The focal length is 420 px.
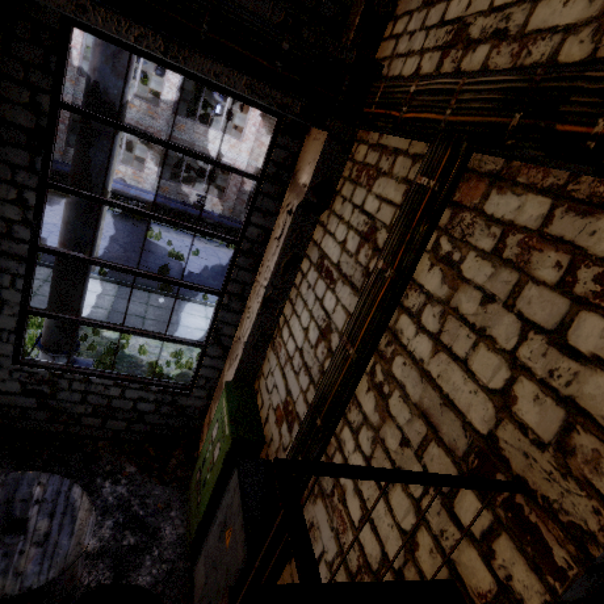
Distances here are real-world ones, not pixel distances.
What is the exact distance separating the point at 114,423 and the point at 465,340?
7102 millimetres

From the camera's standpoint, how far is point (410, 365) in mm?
3407

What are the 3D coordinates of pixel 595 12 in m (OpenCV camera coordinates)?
(1.83, -1.80, 2.60)

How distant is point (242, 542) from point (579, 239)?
4.29 m

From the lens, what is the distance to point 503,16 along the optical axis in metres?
3.45

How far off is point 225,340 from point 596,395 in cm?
639

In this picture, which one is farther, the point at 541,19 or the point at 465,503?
the point at 541,19

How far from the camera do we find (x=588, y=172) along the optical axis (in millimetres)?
2272

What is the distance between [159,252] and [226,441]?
1505cm

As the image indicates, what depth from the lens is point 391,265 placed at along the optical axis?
3909 millimetres

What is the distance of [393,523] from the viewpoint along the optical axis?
3110 mm

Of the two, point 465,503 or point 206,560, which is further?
point 206,560

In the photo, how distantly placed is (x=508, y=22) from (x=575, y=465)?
11.0 feet

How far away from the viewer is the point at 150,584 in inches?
234

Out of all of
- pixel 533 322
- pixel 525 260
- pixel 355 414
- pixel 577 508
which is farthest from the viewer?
pixel 355 414

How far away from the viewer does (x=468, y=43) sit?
3.82 meters

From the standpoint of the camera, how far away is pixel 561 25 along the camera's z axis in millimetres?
2837

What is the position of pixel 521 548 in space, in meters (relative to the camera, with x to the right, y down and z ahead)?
(1.17, 1.32, 2.13)

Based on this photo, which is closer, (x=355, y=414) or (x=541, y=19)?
(x=541, y=19)

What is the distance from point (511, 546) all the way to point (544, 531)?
24 centimetres

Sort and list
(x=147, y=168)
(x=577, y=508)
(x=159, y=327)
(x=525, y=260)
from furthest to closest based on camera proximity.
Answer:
(x=147, y=168)
(x=159, y=327)
(x=525, y=260)
(x=577, y=508)

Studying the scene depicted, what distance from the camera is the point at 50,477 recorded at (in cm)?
537

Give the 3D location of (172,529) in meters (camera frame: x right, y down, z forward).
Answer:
(-2.11, 3.75, 6.86)
